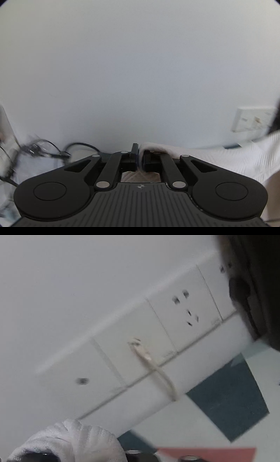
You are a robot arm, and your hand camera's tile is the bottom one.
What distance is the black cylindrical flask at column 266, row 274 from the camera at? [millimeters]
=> 284 mm
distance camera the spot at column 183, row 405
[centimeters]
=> 39.5 cm
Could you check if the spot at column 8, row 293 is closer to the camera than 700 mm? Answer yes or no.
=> yes
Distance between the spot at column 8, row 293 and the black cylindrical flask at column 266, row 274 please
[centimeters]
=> 30.3 cm
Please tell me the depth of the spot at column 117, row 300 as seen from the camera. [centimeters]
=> 31.5 cm
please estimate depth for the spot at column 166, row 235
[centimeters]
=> 31.0 cm
